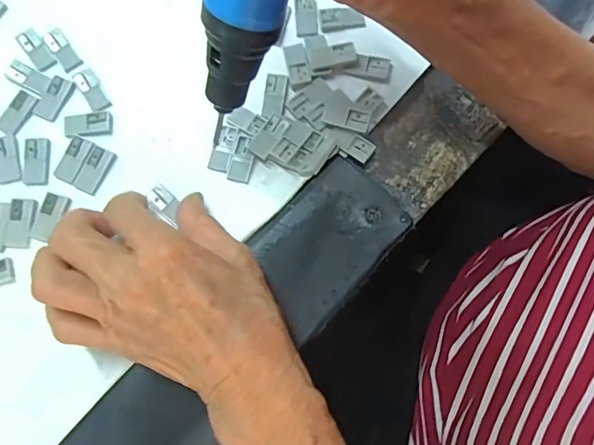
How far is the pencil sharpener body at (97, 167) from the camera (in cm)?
28.3
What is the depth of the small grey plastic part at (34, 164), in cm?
28.4
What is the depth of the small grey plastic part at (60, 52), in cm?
30.4
